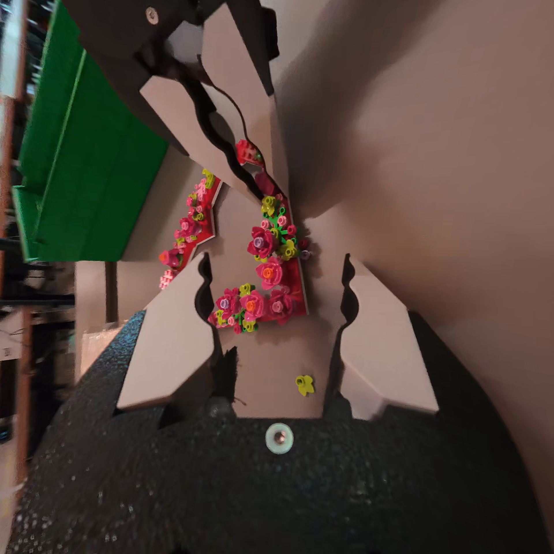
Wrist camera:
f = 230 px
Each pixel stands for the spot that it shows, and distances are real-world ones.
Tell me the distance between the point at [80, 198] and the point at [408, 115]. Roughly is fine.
14 inches
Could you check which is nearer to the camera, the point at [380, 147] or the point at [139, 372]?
the point at [139, 372]
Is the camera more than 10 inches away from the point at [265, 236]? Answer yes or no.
no
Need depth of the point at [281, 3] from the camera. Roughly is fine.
9 inches
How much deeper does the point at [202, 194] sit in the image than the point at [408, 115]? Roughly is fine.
3 inches
